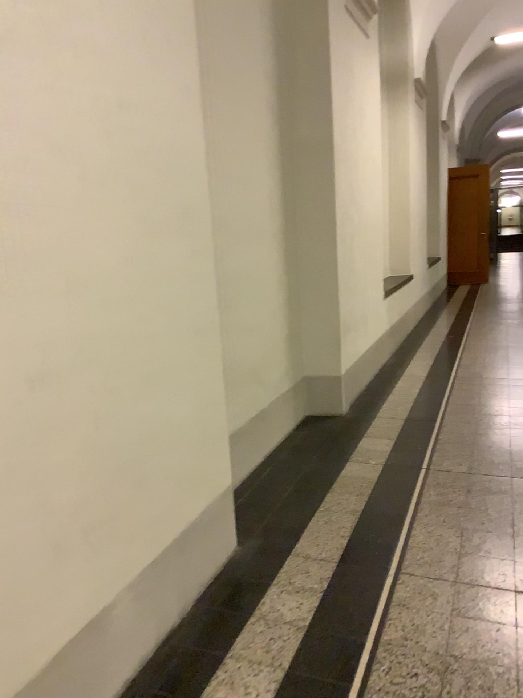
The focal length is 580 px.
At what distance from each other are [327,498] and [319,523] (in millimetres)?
249

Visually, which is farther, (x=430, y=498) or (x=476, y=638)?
(x=430, y=498)

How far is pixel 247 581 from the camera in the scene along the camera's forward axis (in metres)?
2.20

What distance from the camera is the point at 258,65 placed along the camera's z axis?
328 cm

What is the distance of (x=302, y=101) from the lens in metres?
3.77

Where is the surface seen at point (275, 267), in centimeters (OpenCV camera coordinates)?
(9, -46, 360)

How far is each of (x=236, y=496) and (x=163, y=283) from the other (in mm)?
1411

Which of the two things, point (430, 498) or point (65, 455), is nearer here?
point (65, 455)

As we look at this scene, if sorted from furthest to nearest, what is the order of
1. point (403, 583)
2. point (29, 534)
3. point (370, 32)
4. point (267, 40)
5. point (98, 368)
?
point (370, 32)
point (267, 40)
point (403, 583)
point (98, 368)
point (29, 534)

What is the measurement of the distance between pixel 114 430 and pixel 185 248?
71 centimetres

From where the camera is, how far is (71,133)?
1.48 m

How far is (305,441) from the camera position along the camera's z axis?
3.63 meters

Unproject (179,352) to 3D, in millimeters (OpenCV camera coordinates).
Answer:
(-282, 36, 2023)

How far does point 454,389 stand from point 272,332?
171 centimetres

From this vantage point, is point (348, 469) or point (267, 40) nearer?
point (348, 469)

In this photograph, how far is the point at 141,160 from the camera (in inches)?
70.0

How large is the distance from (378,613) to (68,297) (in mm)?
1458

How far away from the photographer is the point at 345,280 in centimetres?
417

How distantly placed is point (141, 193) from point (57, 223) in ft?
1.34

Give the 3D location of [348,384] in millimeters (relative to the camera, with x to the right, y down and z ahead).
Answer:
(665, 324, 4348)

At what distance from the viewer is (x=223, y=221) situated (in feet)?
9.59

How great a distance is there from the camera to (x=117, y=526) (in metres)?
1.69

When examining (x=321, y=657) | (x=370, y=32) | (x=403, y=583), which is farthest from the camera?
(x=370, y=32)
